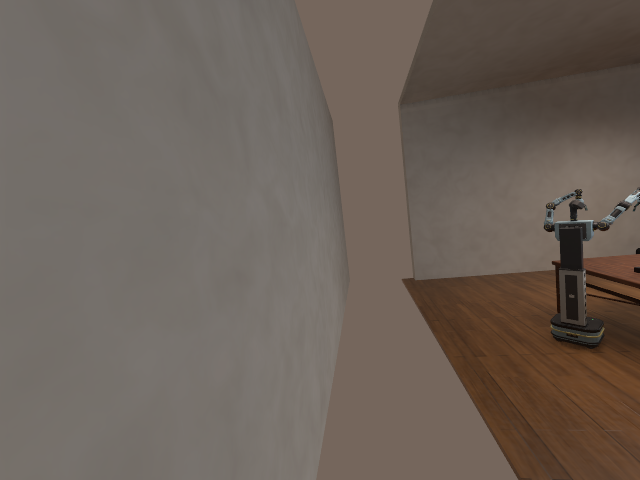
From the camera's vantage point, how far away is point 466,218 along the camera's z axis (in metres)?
6.48

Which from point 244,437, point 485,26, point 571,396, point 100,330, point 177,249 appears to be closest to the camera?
point 100,330

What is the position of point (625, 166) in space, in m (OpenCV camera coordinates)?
(6.572, -1.581, 5.900)

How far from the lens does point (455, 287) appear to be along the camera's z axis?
231.02 inches

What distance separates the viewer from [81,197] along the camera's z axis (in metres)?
0.51

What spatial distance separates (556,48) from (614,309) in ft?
14.30

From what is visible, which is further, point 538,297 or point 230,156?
point 538,297

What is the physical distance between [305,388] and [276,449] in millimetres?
624

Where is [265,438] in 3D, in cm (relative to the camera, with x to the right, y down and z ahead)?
(-23.5, 85.5, 118.1)

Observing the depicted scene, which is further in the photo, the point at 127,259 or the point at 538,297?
the point at 538,297

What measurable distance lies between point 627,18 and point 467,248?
4404 millimetres

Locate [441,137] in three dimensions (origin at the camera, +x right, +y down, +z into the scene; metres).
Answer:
(2.827, -2.385, 6.382)

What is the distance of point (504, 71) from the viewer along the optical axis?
5.34 metres

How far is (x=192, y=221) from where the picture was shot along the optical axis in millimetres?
828

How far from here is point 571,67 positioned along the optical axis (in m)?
5.51

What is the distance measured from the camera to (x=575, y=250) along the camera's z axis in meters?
3.09

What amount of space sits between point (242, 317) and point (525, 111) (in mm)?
7645

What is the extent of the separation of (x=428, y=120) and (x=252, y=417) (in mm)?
6933

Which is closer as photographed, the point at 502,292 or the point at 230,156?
the point at 230,156

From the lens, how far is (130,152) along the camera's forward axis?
2.053ft

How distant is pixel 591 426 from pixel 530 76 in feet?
21.20

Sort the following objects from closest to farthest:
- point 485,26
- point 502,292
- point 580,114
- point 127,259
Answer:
point 127,259 → point 485,26 → point 502,292 → point 580,114

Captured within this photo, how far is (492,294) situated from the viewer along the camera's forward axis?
519.1 centimetres
